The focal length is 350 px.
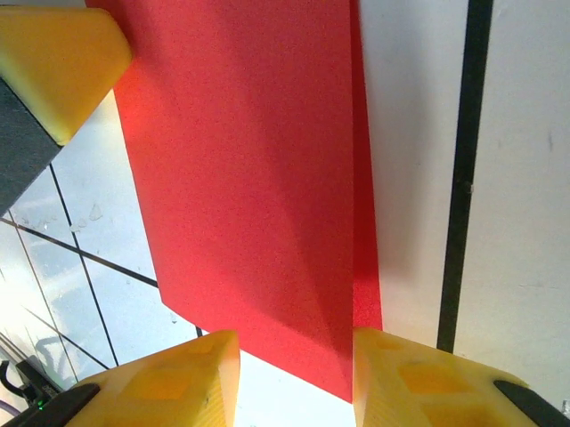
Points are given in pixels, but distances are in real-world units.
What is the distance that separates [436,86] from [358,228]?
37 millimetres

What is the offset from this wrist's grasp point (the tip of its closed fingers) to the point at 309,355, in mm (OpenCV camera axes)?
(6, 11, 23)

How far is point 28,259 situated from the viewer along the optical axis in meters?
0.276

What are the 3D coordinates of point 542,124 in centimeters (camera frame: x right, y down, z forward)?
(4.5, -1.6, 6.1)

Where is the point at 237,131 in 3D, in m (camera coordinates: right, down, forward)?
(-0.014, -0.025, 0.101)

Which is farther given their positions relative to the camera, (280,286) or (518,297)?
(280,286)

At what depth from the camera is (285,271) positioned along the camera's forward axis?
0.110 meters

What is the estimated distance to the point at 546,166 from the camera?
0.206ft

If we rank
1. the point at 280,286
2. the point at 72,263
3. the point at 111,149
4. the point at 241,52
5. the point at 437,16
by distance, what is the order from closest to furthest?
the point at 437,16 < the point at 241,52 < the point at 280,286 < the point at 111,149 < the point at 72,263

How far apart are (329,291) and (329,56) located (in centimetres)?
6.2

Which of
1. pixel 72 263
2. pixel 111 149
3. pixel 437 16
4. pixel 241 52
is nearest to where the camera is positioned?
pixel 437 16

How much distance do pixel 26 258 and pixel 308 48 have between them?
29.9cm

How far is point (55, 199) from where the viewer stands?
19.9cm

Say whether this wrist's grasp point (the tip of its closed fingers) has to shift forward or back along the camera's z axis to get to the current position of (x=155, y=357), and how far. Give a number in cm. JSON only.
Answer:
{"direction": "back", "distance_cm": 1.8}

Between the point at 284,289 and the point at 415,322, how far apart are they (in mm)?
41

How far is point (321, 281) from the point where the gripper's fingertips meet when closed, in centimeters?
2.0

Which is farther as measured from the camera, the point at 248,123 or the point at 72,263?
the point at 72,263

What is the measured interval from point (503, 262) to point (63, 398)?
0.089 m

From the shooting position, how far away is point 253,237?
114 millimetres

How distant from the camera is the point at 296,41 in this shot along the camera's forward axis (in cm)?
8.0

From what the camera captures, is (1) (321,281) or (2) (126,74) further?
(2) (126,74)

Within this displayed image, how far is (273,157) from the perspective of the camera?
9.7 centimetres

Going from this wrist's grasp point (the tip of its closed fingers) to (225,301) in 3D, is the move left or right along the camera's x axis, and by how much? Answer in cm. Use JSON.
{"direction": "left", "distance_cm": 2.5}

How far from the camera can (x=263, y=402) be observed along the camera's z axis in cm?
14.7

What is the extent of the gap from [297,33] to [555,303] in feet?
0.259

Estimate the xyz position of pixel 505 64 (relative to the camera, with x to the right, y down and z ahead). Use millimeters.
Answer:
(39, -27, 61)

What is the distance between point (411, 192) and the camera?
7.9 cm
